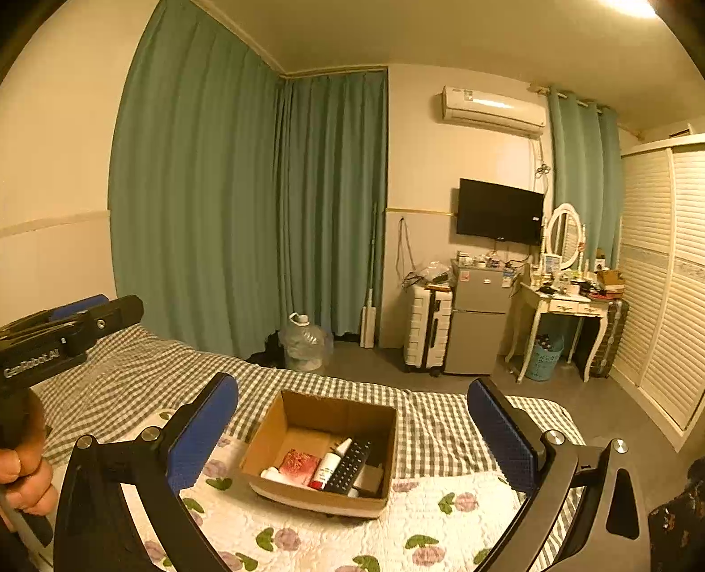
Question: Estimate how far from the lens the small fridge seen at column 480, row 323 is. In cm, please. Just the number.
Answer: 174

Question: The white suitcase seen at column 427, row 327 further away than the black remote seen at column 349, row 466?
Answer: yep

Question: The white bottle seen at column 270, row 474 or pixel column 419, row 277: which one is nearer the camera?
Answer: white bottle seen at column 270, row 474

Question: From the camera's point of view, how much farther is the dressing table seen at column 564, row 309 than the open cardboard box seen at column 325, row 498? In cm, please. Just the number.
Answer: 120

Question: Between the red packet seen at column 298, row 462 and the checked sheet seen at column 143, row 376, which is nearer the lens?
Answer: red packet

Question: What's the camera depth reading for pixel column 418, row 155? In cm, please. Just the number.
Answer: 195

